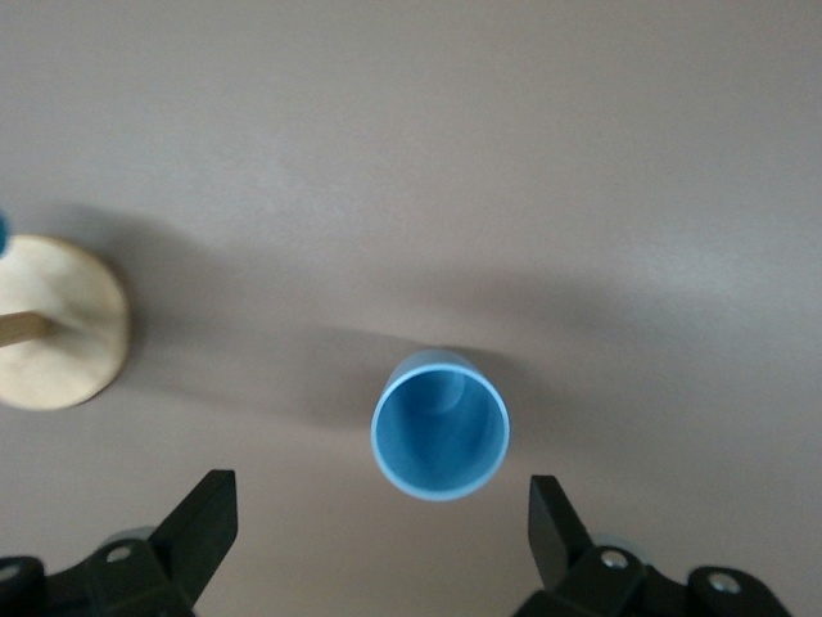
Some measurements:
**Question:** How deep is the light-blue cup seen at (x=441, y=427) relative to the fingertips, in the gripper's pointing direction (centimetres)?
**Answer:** 20.5

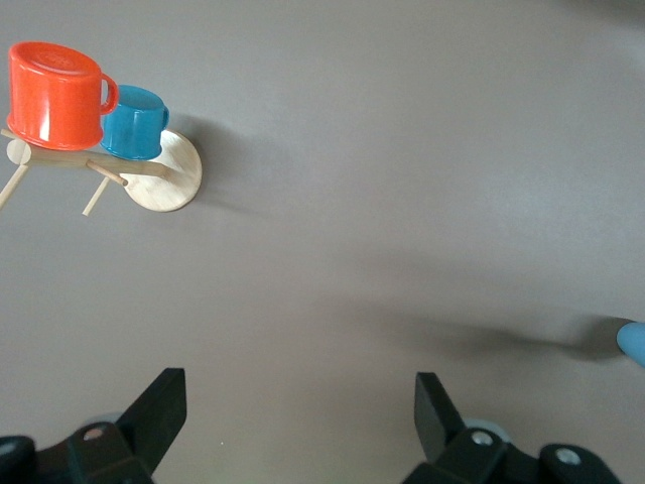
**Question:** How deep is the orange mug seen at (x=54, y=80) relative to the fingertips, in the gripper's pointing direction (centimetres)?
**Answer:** 17.7

